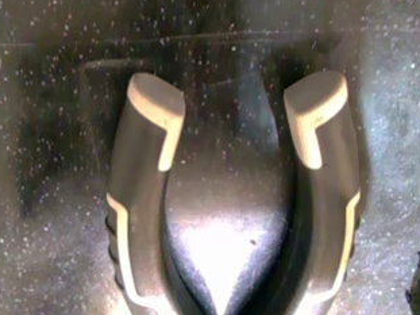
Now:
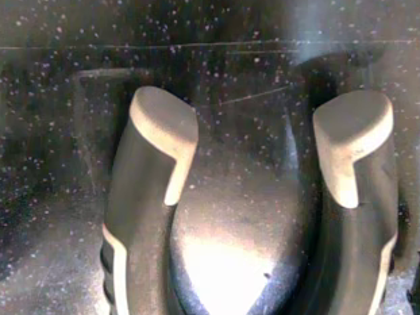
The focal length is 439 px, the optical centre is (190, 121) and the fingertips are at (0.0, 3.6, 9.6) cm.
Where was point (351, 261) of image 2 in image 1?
[321, 217]
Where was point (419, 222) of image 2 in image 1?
[384, 189]
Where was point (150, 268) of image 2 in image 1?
[148, 229]
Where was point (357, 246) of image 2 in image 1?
[324, 203]
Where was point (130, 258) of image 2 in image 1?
[130, 220]
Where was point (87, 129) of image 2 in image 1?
[91, 113]
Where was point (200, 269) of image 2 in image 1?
[194, 238]
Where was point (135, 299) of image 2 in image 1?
[136, 257]
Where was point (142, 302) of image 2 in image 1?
[142, 259]
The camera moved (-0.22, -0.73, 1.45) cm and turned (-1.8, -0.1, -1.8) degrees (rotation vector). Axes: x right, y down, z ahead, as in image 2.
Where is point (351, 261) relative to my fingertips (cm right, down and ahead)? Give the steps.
Match in image 1: (321, 217)
Lens distortion: small
With the camera's turn undone = (321, 217) rotated by (1.8, 0.1, 1.8) degrees = (318, 207)
Disparity in y = 207 - 261 = -54 px
Pixels from centre = 207 - 121 = 86 px
Depth = (focal length × move down - pixels from centre × move ahead) / disparity = (439 × (-0.73) - 86 × 1.45) / (-54) = (-320.47 - 124.7) / (-54) = -445.17 / (-54) = 8.2 cm
Right of the camera = (x - centre x) × depth / focal length = (351 - 190) × 8.2 / 439 = 3.0 cm
Down from the camera = (y - centre y) × depth / focal length = (261 - 121) × 8.2 / 439 = 2.6 cm
Offset = (right, down, depth) - fingertips = (3.0, 2.6, 8.2) - (0.0, 3.6, 9.6) = (3.0, -1.0, -1.4) cm
Is that point where the fingertips would close? maybe
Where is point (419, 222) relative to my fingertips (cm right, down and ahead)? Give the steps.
Match in image 1: (384, 189)
Lens distortion: small
With the camera's turn undone = (384, 189) rotated by (1.8, 0.1, 1.8) degrees = (382, 181)
Disparity in y = 181 - 222 = -41 px
Pixels from centre = 181 - 121 = 60 px
Depth = (focal length × move down - pixels from centre × move ahead) / disparity = (439 × (-0.73) - 60 × 1.45) / (-41) = (-320.47 - 87) / (-41) = -407.47 / (-41) = 9.9 cm
Right of the camera = (x - centre x) × depth / focal length = (419 - 190) × 9.9 / 439 = 5.2 cm
Down from the camera = (y - centre y) × depth / focal length = (222 - 121) × 9.9 / 439 = 2.3 cm
Offset = (right, down, depth) - fingertips = (5.2, 2.3, 9.9) - (0.0, 3.6, 9.6) = (5.2, -1.3, 0.3) cm
Is that point where the fingertips would close? no
